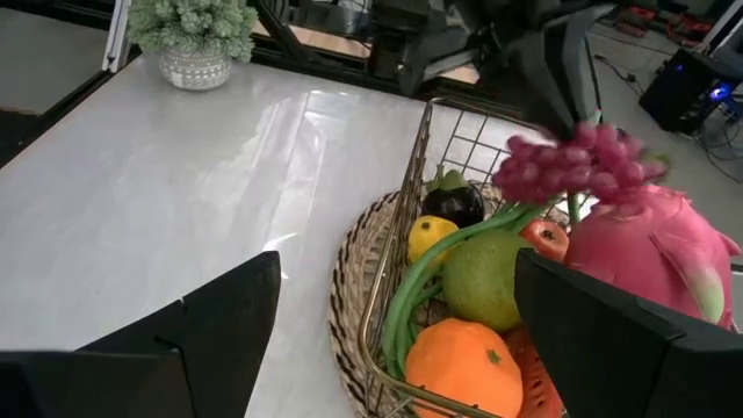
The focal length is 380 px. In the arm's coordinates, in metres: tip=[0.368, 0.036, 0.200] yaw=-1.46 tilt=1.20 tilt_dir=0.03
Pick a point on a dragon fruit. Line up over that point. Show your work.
Dragon fruit: at (648, 247)
Going straight down, the gripper lands: below the picture
Error right in the picture ≈ 0.158 m
Error up in the picture ≈ 0.071 m
Picture right, in the arm's axes = (cos(yaw), sin(yaw)) = (cos(-1.46), sin(-1.46)) = (0.111, -0.994)
Picture up, in the arm's axes = (-sin(yaw), cos(yaw)) = (0.994, 0.111)
Move = error right × picture right + error up × picture up = 0.158 × (0.111, -0.994) + 0.071 × (0.994, 0.111) = (0.088, -0.149) m
New position = tip + move = (0.368, 0.036) + (0.088, -0.149) = (0.456, -0.113) m
Distance to move = √(0.088² + (-0.149)²) = 0.173 m
Already lined up (within 0.02 m)? 0.173 ≥ 0.02, so no
